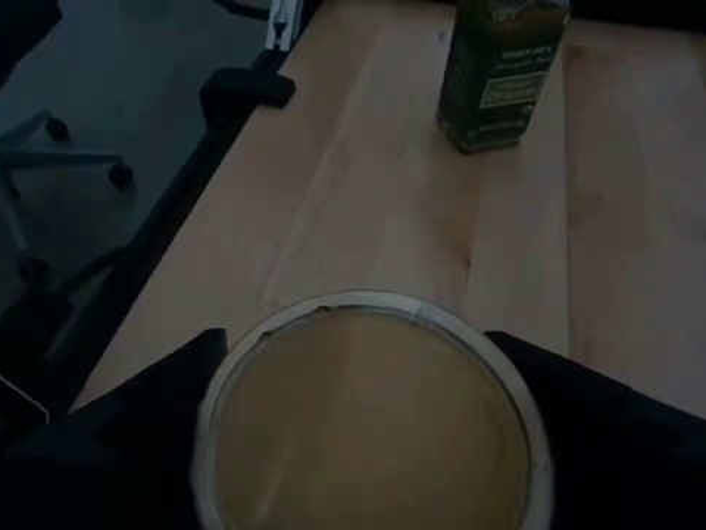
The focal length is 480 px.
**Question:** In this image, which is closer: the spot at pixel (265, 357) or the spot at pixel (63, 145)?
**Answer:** The spot at pixel (265, 357).

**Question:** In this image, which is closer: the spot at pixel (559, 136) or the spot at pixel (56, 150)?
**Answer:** The spot at pixel (559, 136).

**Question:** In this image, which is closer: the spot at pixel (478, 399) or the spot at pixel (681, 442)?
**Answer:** The spot at pixel (681, 442).

